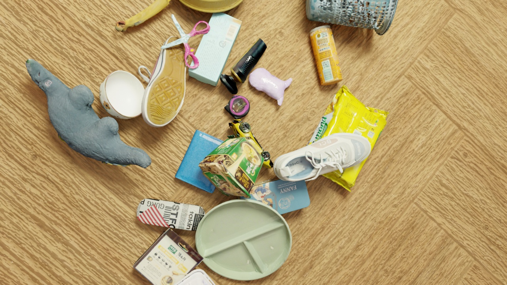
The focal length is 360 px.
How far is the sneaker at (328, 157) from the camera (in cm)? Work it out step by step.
Edge pixels: (277, 177), (368, 140)
Actual span across the line of sight ≈ 22.9 cm
Span in pixels = √((368 − 277)² + (177 − 140)²) = 98 px
Distance = focal length × actual span / span in pixels = 360 × 22.9 / 98 = 84.1 cm
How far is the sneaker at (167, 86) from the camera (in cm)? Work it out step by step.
Edge pixels: (179, 45), (158, 127)
Actual span across the line of sight ≈ 20.4 cm
Span in pixels = √((179 − 158)² + (127 − 45)²) = 85 px
Distance = focal length × actual span / span in pixels = 360 × 20.4 / 85 = 86.4 cm
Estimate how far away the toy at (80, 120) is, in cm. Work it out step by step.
Edge pixels: (28, 59), (121, 165)
Actual span across the line of sight ≈ 31.9 cm
Span in pixels = √((121 − 28)² + (165 − 59)²) = 141 px
Distance = focal length × actual span / span in pixels = 360 × 31.9 / 141 = 81.4 cm
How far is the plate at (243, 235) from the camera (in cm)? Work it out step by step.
Edge pixels: (195, 239), (291, 239)
Actual span across the line of sight ≈ 23.2 cm
Span in pixels = 291 − 195 = 96 px
Distance = focal length × actual span / span in pixels = 360 × 23.2 / 96 = 87.0 cm
